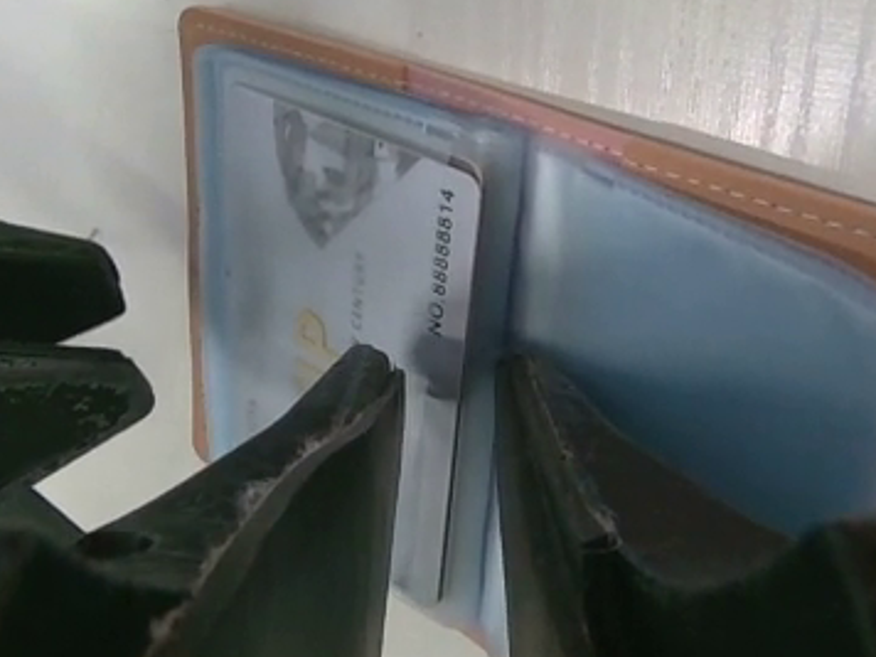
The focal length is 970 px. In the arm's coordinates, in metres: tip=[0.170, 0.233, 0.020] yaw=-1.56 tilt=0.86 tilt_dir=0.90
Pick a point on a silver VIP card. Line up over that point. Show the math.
Silver VIP card: at (348, 242)
Where the gripper would land: (458, 370)
Offset right in the image ≈ -0.023 m
Offset up in the image ≈ 0.015 m
Image right, in the arm's axes = (cos(yaw), sin(yaw)) = (cos(-1.56), sin(-1.56)) = (0.011, -1.000)
Image up, in the arm's axes = (-sin(yaw), cos(yaw)) = (1.000, 0.011)
Move = offset right * image right + offset up * image up = -0.023 * (0.011, -1.000) + 0.015 * (1.000, 0.011) = (0.015, 0.023) m
New position = tip + move = (0.170, 0.233) + (0.015, 0.023) = (0.185, 0.256) m
Distance to move = sqrt(0.015^2 + 0.023^2) = 0.027 m
Already lined up (within 0.02 m)? 0.027 >= 0.02, so no
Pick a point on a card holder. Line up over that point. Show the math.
Card holder: at (832, 355)
Where the gripper would land: (458, 370)
Offset right in the image ≈ 0.055 m
Offset up in the image ≈ 0.020 m
Image right, in the arm's axes = (cos(yaw), sin(yaw)) = (cos(-1.56), sin(-1.56)) = (0.011, -1.000)
Image up, in the arm's axes = (-sin(yaw), cos(yaw)) = (1.000, 0.011)
Move = offset right * image right + offset up * image up = 0.055 * (0.011, -1.000) + 0.020 * (1.000, 0.011) = (0.021, -0.055) m
New position = tip + move = (0.170, 0.233) + (0.021, -0.055) = (0.191, 0.178) m
Distance to move = sqrt(0.021^2 + (-0.055)^2) = 0.059 m
Already lined up (within 0.02 m)? 0.059 >= 0.02, so no
